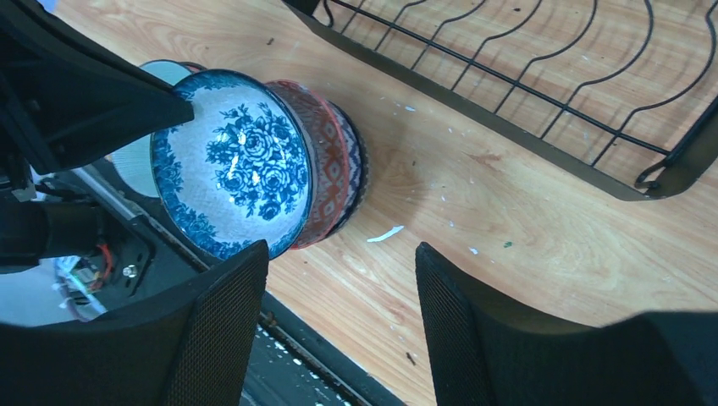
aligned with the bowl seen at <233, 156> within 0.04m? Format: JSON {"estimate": false}
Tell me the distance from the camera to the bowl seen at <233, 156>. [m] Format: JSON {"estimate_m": 0.243}
